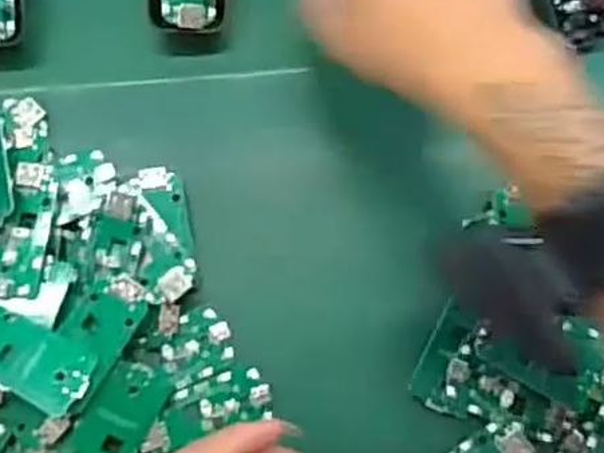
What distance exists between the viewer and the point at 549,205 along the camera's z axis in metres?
0.309

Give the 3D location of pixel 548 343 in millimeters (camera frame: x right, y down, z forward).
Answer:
(120, 57, 404)

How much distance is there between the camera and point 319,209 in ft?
1.507

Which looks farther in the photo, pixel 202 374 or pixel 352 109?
pixel 352 109

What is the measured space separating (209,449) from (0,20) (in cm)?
25.1

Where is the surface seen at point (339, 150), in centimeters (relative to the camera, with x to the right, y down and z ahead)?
(2.1, -4.3, 45.8)

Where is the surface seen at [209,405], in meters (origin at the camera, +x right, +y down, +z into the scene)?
(-0.044, 0.084, 0.392)

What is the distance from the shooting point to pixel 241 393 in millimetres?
396

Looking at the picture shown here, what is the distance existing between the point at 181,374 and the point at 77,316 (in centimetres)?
5.6

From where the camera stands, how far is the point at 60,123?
422mm

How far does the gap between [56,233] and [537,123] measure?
0.231 meters

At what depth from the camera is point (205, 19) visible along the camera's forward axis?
16.89 inches

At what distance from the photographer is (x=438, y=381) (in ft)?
1.313

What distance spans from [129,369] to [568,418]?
21.1 centimetres

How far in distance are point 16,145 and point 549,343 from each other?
0.281 meters

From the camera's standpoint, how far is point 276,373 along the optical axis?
0.447m

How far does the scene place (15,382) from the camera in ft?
1.207

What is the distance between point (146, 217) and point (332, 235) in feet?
0.368

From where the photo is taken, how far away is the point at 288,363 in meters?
0.449
